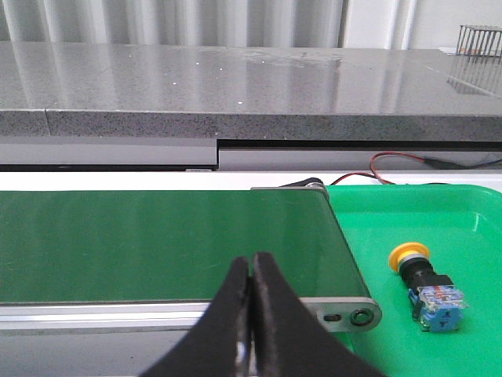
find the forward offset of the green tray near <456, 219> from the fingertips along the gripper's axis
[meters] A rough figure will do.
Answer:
0.33 m
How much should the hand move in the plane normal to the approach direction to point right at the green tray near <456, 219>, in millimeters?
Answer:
right by 247 mm, down by 141 mm
